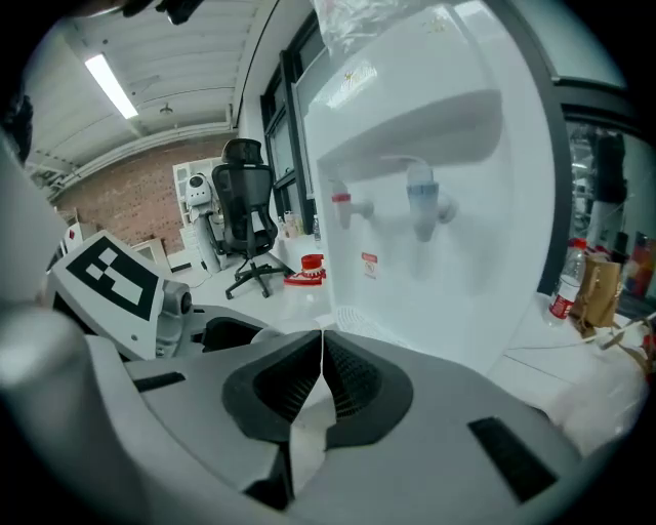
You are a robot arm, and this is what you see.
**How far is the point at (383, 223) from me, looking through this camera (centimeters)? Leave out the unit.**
20.0

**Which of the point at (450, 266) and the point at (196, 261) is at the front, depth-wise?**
point at (450, 266)

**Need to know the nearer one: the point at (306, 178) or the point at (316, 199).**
point at (316, 199)

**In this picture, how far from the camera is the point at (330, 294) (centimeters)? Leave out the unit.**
33.6

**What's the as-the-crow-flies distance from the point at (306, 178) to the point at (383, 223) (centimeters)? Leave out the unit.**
142.2

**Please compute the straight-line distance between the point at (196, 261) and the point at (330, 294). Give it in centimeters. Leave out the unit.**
300.8

